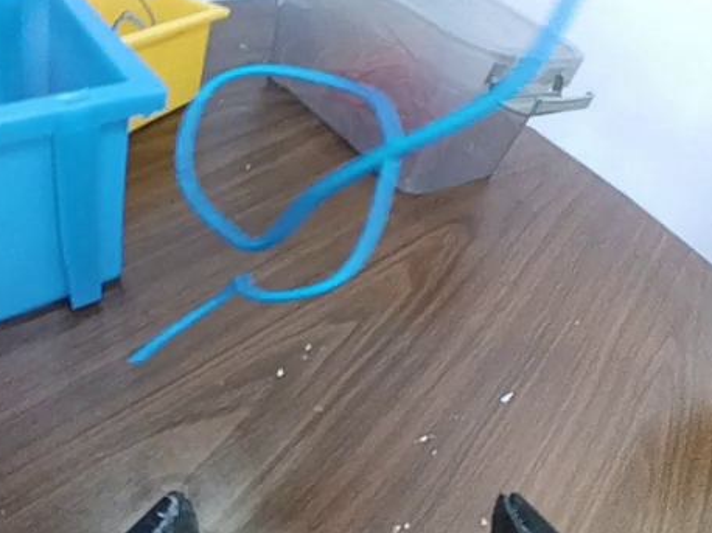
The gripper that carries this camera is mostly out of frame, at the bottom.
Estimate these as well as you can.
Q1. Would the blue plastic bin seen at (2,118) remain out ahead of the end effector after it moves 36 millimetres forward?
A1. yep

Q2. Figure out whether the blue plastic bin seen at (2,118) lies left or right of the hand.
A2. left

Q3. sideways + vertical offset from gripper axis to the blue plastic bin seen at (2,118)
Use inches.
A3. left by 4.5 inches; up by 2.6 inches

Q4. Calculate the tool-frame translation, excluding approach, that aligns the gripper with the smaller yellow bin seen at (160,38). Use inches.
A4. left by 4.6 inches; up by 3.4 inches

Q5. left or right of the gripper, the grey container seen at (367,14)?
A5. right

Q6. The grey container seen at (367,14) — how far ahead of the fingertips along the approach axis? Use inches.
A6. approximately 12.2 inches

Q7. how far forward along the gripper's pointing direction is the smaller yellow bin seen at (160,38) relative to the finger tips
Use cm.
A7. approximately 27.0 centimetres

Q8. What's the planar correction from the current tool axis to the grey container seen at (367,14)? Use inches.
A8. right by 0.6 inches; up by 3.8 inches

